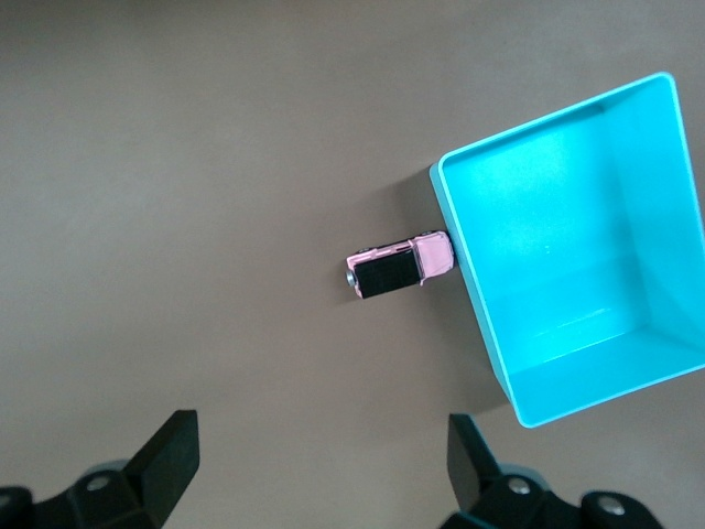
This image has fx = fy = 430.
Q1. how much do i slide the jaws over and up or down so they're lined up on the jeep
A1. right: 0.064 m; up: 0.021 m

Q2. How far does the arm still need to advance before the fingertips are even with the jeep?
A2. ~0.341 m

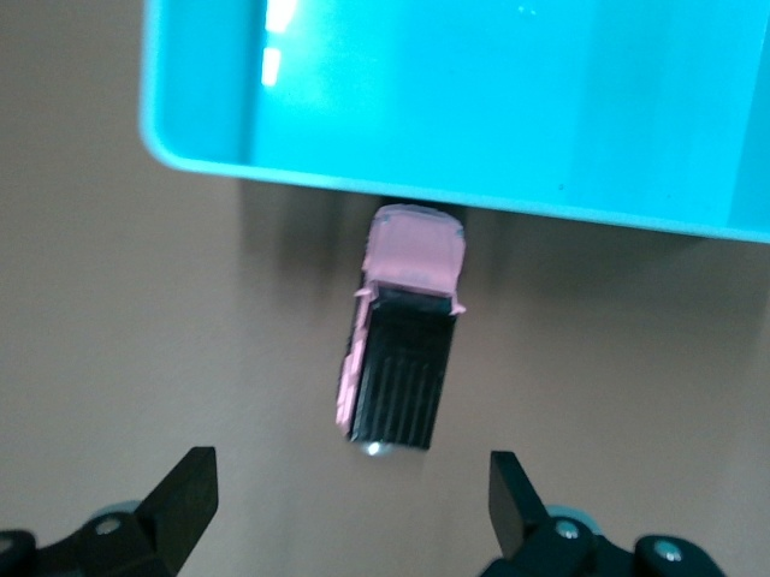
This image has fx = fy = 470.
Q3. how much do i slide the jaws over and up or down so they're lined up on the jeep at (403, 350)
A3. right: 0.019 m; up: 0.021 m

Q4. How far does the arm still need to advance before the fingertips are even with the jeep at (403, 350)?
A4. ~0.074 m

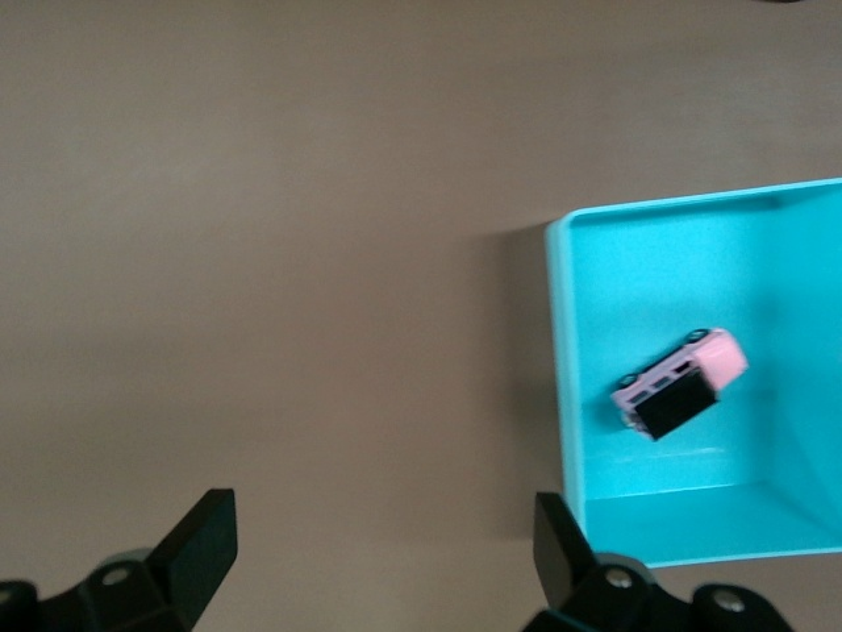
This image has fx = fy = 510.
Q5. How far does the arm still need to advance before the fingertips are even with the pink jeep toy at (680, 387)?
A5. ~0.305 m

